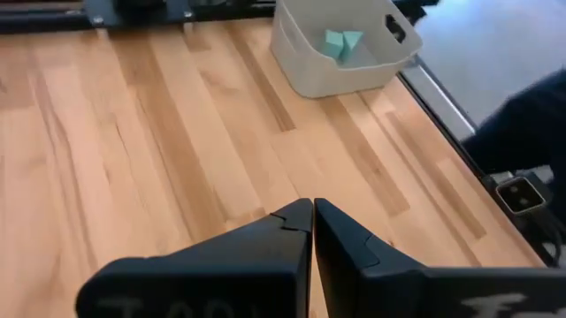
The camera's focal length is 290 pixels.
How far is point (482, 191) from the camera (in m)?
0.410
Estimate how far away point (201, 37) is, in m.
0.407
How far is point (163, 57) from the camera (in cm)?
37.1
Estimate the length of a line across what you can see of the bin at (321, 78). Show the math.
True span: about 21.6 cm
Opposite edges: (271, 49), (418, 49)
Apparent span = 418 - 271 = 147 px
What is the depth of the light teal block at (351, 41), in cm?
44.1
